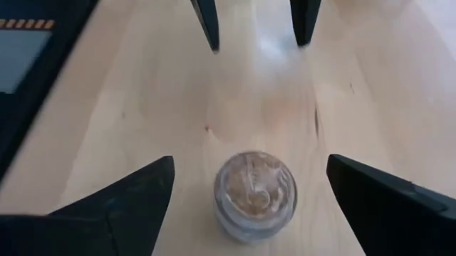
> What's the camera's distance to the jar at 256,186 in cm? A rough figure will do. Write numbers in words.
eleven centimetres
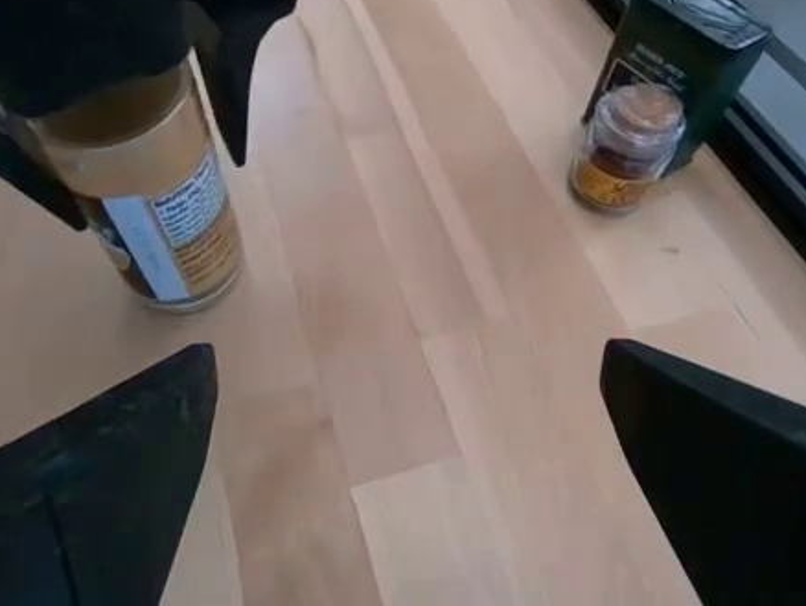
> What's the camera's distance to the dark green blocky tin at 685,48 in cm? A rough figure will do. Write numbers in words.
twenty-six centimetres
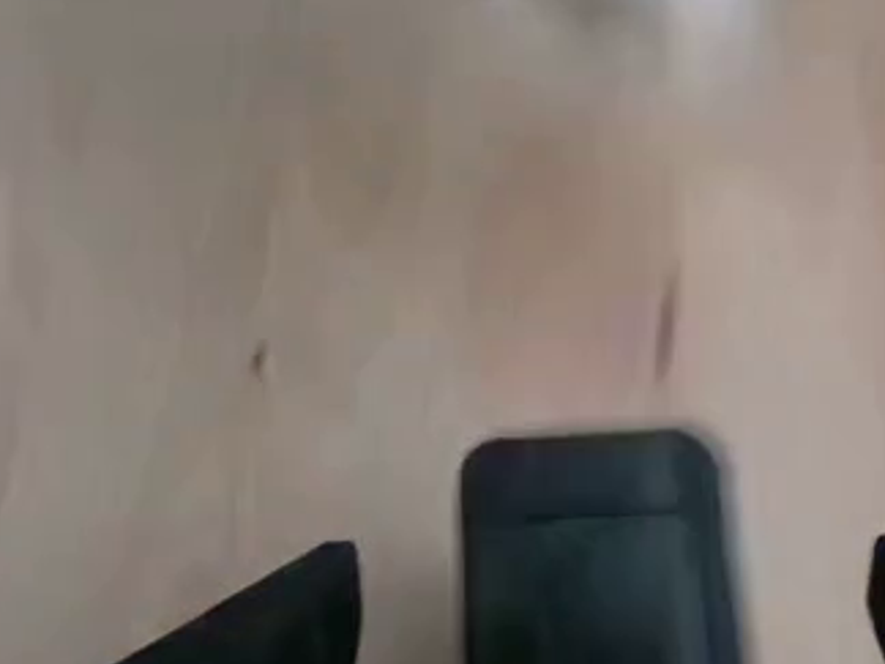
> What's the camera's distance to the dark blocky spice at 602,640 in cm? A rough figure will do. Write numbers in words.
nine centimetres
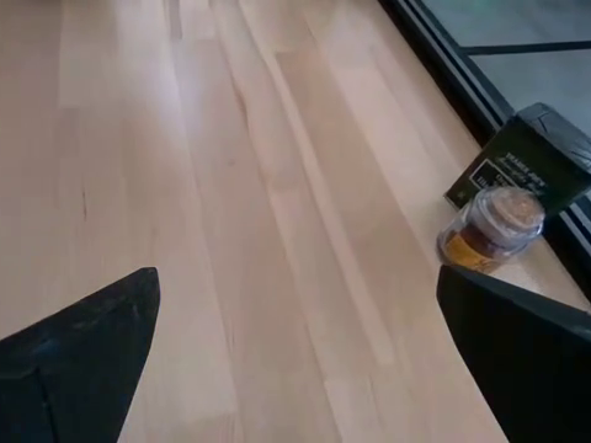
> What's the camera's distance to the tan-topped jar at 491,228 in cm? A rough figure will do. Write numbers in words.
twenty-three centimetres
